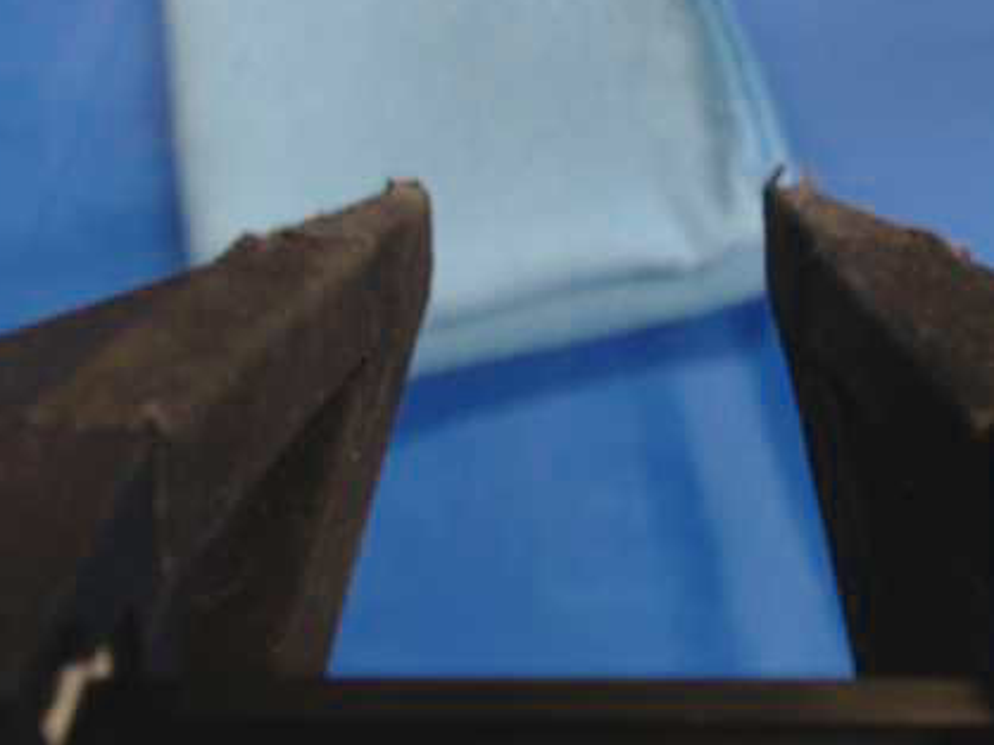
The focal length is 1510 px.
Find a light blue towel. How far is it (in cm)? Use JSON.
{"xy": [491, 15], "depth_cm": 39.3}
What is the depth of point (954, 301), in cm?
10.7
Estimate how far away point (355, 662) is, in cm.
32.3
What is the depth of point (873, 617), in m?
0.119
